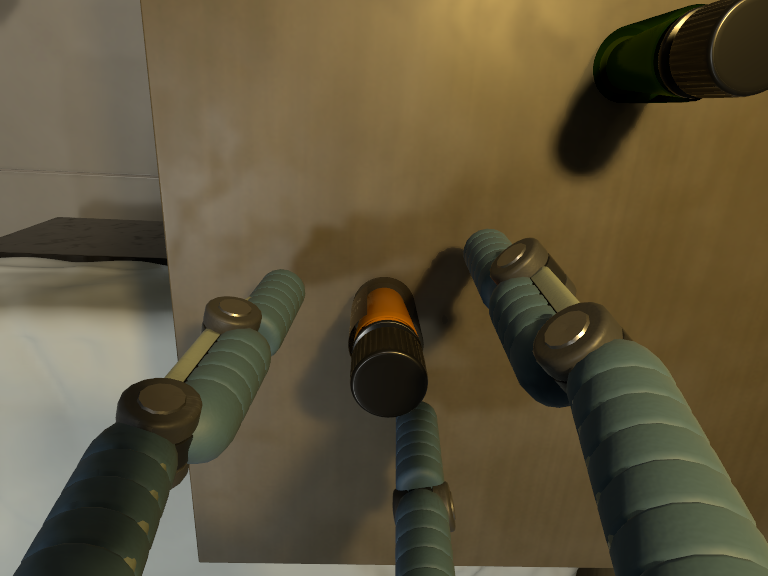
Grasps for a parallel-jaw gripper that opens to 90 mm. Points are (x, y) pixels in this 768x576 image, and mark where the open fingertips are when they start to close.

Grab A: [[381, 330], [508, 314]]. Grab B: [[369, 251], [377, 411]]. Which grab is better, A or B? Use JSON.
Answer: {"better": "B", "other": "finger_hits_object"}

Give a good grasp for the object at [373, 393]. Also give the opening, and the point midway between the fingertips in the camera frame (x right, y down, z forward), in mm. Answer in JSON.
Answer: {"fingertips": [[321, 338], [452, 333]], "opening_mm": 44, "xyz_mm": [1, 16, 167]}

